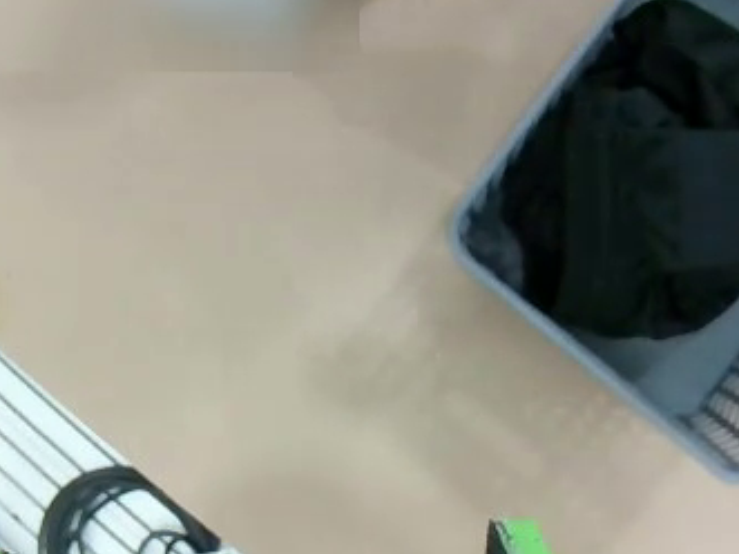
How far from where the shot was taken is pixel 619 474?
53.0cm

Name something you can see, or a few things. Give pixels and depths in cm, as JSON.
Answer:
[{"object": "black bottoms", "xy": [673, 193], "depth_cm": 38.3}]

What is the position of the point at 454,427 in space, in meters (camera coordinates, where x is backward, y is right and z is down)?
(-0.539, 0.058, 0.100)

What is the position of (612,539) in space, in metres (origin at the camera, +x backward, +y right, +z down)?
(-0.531, 0.173, 0.179)

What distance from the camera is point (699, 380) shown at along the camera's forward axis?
0.526 meters

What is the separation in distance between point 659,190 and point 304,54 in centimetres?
26.8

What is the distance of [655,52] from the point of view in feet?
1.350

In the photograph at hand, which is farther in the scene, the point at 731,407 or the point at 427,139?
the point at 427,139

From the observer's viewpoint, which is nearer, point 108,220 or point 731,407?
point 731,407

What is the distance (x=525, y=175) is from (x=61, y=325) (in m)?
0.344

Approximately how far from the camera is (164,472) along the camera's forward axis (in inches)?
21.86

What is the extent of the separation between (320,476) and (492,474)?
0.118 metres

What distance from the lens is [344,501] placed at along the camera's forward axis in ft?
1.790

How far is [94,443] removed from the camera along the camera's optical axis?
70.7 centimetres

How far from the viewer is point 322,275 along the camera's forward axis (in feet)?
1.787

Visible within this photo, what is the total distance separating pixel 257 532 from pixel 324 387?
0.116 meters

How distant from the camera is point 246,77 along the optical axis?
547 millimetres
